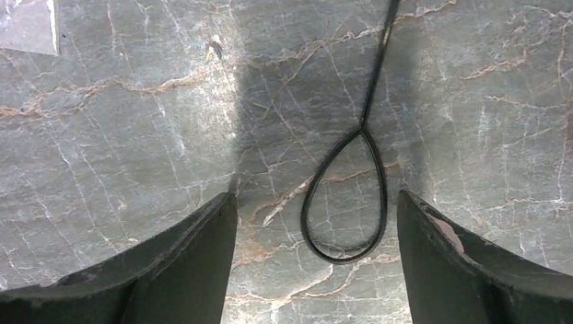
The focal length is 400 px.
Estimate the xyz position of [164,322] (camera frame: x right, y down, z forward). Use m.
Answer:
(-0.024, 0.032, 0.083)

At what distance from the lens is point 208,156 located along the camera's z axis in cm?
15.1

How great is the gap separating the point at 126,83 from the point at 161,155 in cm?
2.8

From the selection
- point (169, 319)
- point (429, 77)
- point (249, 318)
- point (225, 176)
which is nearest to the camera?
point (169, 319)

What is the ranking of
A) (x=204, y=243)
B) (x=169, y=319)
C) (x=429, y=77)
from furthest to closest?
(x=429, y=77), (x=204, y=243), (x=169, y=319)

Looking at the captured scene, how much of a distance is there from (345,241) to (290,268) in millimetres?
26

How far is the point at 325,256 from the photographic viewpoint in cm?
16.1

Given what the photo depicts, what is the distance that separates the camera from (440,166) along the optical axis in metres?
0.143

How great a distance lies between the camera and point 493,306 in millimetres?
65

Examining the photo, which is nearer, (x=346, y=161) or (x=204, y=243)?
(x=204, y=243)

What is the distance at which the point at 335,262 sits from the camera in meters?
0.161

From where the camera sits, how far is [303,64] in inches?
5.33

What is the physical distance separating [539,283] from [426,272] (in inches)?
1.61

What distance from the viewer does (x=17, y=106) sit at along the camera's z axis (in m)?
0.151

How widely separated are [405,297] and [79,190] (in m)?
0.138

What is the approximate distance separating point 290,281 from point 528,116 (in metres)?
0.111

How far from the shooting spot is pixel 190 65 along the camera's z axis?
139 mm

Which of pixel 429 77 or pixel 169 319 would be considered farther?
pixel 429 77

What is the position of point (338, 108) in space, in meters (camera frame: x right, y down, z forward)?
(0.019, -0.019, 0.139)

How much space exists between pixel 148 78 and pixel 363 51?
75 mm

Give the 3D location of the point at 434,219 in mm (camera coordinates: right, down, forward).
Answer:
(42, 16, 111)

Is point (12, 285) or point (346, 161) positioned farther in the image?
point (12, 285)

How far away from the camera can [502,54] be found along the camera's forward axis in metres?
0.127
